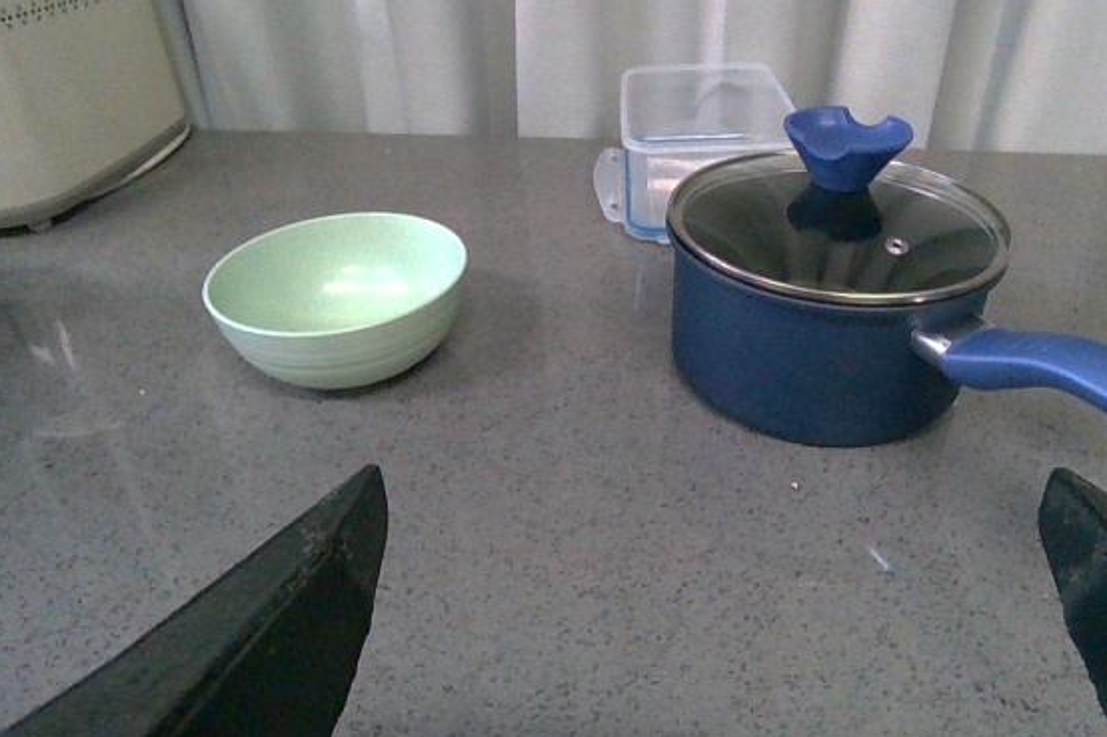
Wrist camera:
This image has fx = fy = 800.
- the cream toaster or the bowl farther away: the cream toaster
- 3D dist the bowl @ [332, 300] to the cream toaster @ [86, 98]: 324 millimetres
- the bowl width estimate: 122 millimetres
